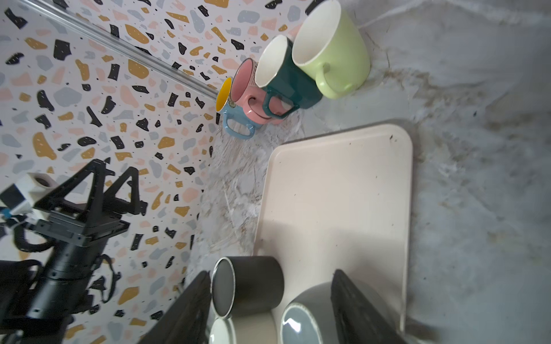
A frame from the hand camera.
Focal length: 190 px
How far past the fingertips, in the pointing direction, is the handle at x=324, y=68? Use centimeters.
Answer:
21.8
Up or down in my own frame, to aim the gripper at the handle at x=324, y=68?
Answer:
up
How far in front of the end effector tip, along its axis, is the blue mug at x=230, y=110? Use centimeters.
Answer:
40.3
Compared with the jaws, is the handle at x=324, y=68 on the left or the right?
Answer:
right
